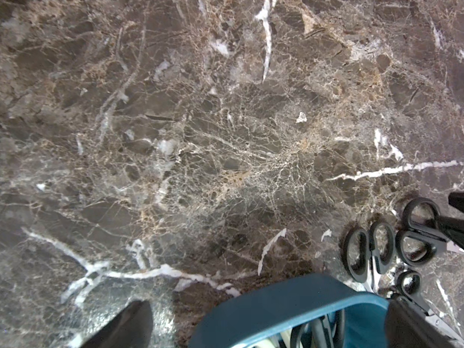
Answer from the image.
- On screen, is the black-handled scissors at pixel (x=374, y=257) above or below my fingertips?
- above
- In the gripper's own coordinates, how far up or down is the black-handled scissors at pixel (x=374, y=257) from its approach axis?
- down: 3.8 in
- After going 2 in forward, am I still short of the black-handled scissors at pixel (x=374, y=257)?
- yes
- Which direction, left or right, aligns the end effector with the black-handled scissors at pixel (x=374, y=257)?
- right
